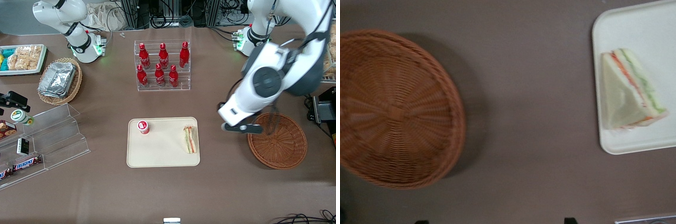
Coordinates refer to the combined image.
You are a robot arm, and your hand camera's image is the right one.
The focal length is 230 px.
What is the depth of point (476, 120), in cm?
46.7
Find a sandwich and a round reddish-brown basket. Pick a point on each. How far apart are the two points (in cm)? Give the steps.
Sandwich: pixel (630, 91), depth ~ 41.9 cm
Round reddish-brown basket: pixel (393, 109), depth ~ 45.4 cm
Offset across the image ~ 45.6 cm
Depth offset = 45.4 - 41.9 = 3.5 cm
Distance = sqrt(offset across the image**2 + depth offset**2) = sqrt(45.6**2 + 3.5**2) = 45.7 cm
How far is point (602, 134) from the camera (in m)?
0.463
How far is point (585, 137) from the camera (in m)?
0.472
